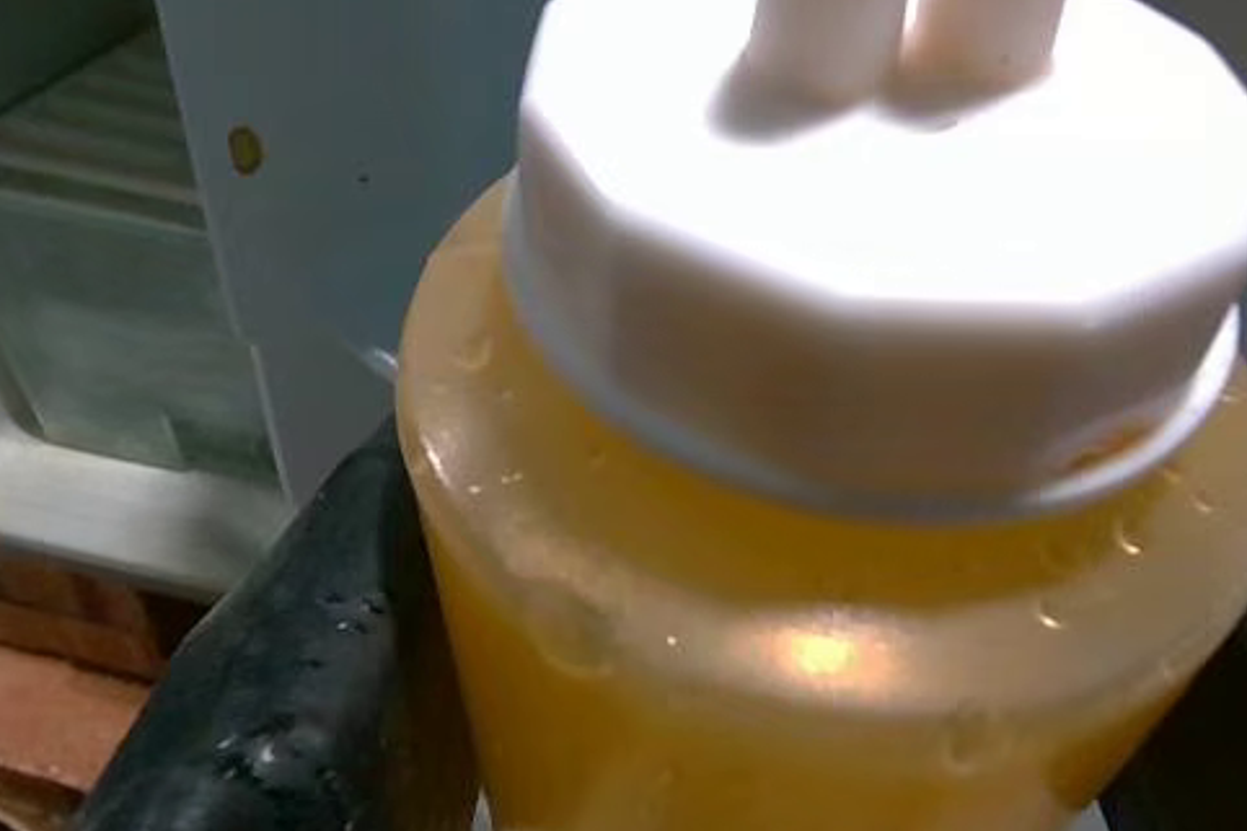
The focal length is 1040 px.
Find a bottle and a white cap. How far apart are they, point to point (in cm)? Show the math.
Bottle: pixel (751, 552), depth ≈ 5.6 cm
White cap: pixel (873, 306), depth ≈ 5.2 cm
Gap in the image plane ≈ 1.4 cm
Depth gap = 5.6 - 5.2 = 0.4 cm
Total distance = sqrt(gap in the image plane^2 + depth gap^2) = sqrt(1.4^2 + 0.4^2) = 1.5 cm
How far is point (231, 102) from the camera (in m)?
0.291
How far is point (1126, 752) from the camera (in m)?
0.061
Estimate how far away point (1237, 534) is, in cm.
6.1
